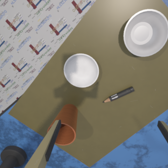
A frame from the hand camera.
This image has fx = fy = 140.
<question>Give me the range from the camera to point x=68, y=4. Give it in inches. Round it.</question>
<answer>46 inches</answer>
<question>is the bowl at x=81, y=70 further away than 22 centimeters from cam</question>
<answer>yes</answer>
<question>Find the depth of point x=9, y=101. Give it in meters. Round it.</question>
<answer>1.61 meters</answer>
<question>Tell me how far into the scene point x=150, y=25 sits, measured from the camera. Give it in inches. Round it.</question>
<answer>13 inches</answer>
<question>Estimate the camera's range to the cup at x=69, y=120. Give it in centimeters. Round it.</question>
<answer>35 centimeters</answer>
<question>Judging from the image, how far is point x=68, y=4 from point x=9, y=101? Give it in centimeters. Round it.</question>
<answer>120 centimeters</answer>
